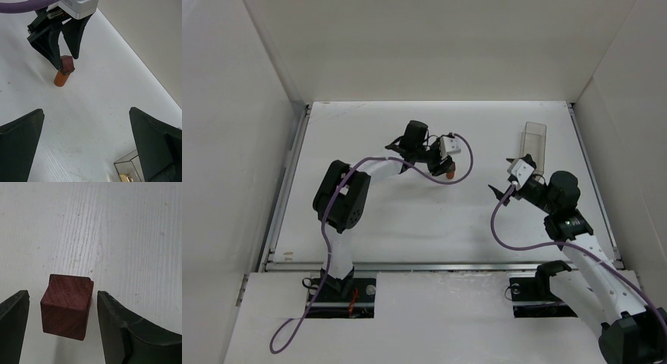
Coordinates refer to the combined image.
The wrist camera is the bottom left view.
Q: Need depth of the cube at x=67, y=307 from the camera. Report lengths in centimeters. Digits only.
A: 13.4
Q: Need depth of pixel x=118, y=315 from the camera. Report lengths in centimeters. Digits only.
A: 9.9
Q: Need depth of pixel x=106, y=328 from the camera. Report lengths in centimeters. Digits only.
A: 11.5
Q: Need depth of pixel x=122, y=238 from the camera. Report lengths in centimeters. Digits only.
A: 23.2
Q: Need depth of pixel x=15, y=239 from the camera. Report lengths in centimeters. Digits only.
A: 23.9
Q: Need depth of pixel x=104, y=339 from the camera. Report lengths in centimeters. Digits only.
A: 12.3
